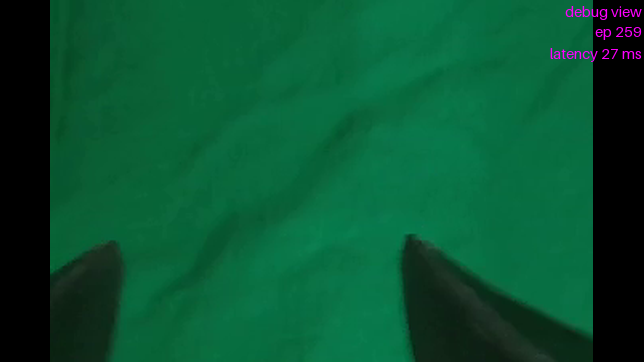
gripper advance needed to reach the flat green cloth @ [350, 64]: 121 mm
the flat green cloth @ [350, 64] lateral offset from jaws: 38 mm right
